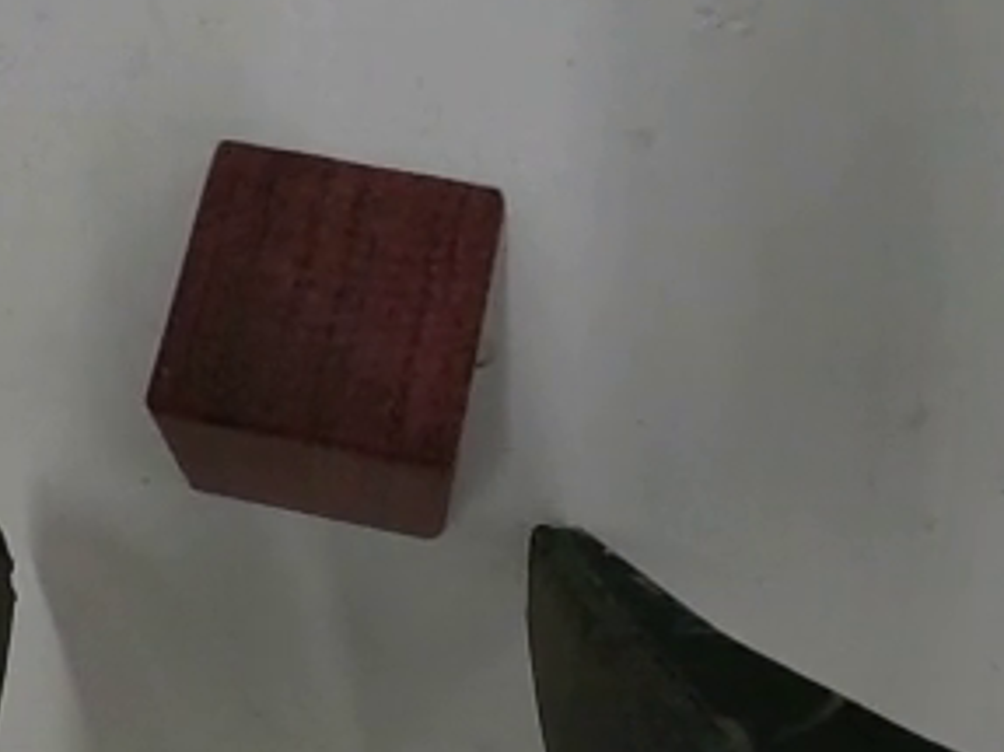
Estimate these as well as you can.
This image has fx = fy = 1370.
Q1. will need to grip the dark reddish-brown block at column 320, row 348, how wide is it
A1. 30 mm

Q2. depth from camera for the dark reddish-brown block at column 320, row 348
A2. 131 mm

